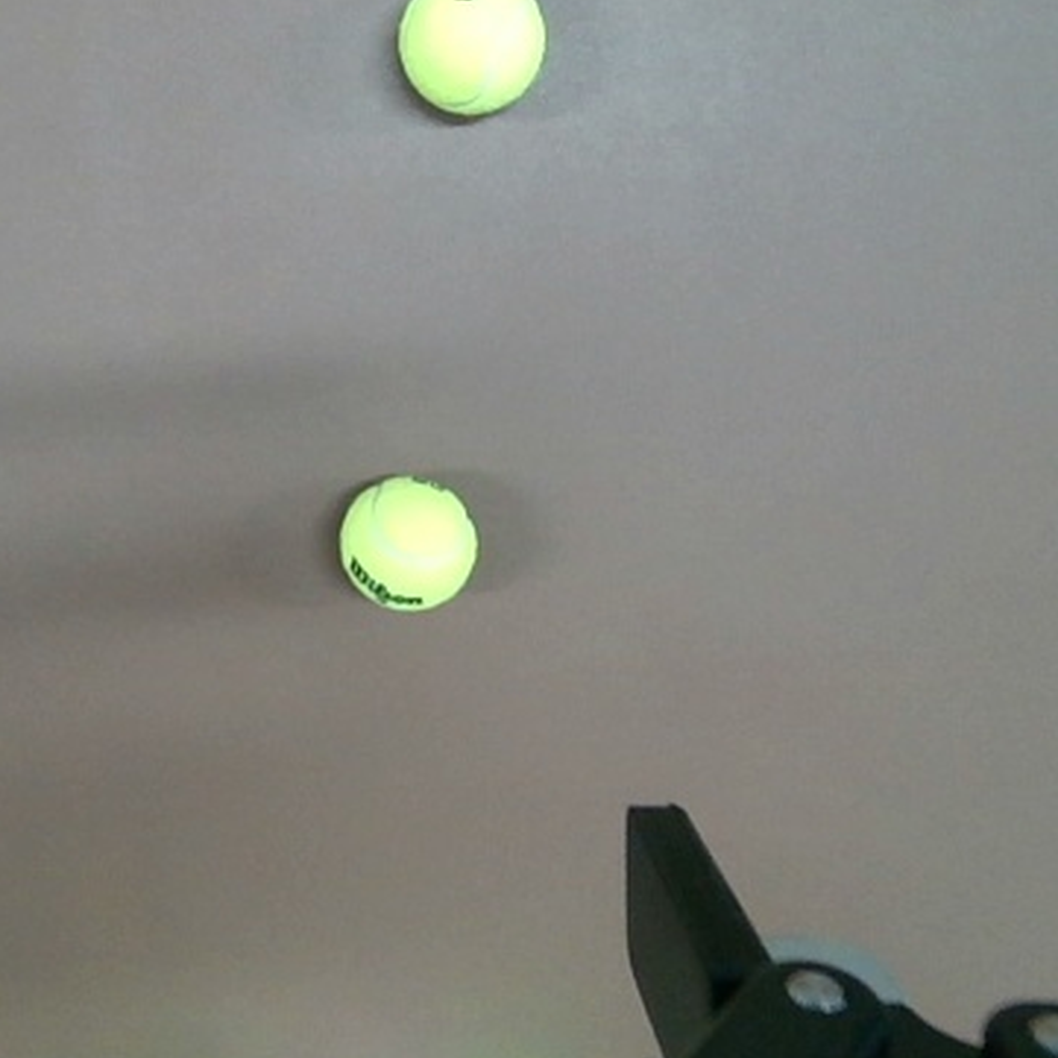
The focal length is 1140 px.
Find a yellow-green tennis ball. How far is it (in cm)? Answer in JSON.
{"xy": [473, 21], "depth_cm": 51.3}
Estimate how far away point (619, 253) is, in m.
0.582
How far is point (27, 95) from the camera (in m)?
0.573
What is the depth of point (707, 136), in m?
0.569
